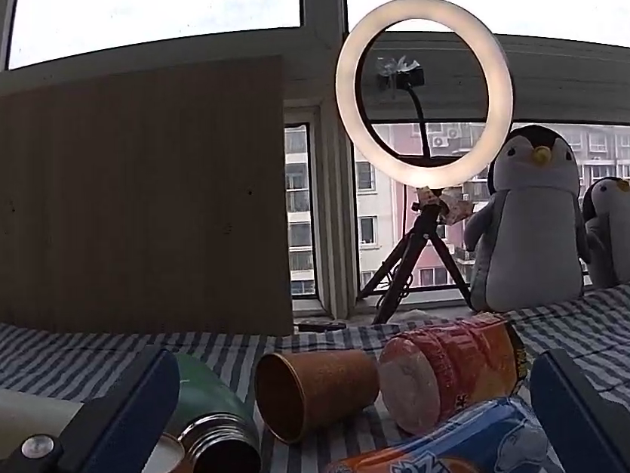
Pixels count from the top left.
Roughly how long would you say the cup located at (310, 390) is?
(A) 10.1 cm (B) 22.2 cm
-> A
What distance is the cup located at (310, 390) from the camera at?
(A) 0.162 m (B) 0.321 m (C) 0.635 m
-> B
